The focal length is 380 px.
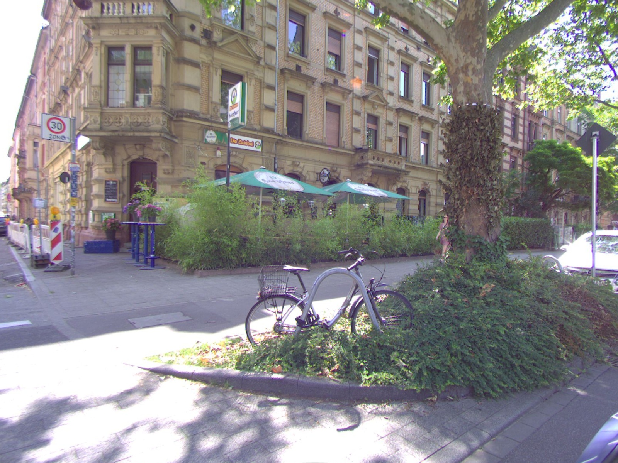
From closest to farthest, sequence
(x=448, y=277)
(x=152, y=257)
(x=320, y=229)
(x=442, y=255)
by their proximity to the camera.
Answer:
(x=448, y=277) → (x=442, y=255) → (x=152, y=257) → (x=320, y=229)

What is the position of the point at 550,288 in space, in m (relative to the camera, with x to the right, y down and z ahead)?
(3.09, 0.70, 4.84)

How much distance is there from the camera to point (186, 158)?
48.7 feet

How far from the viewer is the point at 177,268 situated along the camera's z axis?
10330 millimetres

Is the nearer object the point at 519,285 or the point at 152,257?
the point at 519,285

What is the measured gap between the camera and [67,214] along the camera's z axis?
21.5m

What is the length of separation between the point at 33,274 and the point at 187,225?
149 inches

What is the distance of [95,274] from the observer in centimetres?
945

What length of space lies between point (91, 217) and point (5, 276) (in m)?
6.30

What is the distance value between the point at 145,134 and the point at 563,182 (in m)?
23.4

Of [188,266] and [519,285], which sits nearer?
[519,285]

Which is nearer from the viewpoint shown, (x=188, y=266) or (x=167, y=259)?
(x=188, y=266)

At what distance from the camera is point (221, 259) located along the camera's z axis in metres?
9.79

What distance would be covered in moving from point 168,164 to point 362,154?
33.4ft

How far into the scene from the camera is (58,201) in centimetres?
2357

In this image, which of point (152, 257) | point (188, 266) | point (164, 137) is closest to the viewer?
point (188, 266)

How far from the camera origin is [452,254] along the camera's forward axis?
223 inches

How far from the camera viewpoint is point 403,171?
70.8 ft

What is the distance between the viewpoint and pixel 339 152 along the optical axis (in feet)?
65.9

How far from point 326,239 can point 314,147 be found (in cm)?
864

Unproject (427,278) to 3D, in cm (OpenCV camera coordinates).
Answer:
(162, 62, 519)

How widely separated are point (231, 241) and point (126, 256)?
5.59 metres

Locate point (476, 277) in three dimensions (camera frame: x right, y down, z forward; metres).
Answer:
(2.14, 0.57, 4.86)
